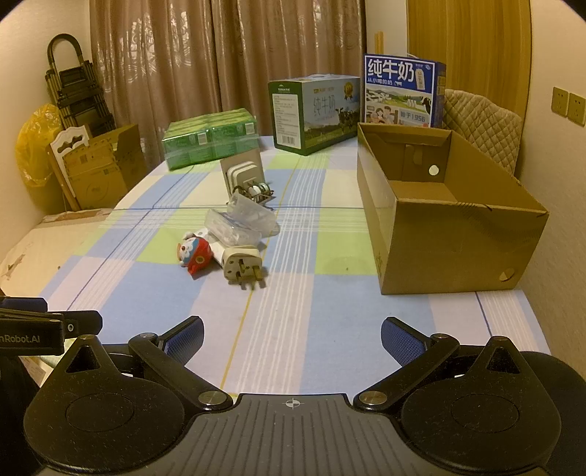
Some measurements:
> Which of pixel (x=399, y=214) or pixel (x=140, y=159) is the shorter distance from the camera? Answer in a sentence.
Pixel (x=399, y=214) is the nearer one.
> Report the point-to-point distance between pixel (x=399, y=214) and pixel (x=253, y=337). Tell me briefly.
Looks like 19.6 centimeters.
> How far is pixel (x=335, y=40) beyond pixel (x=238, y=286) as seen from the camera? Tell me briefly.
by 87.0 centimeters
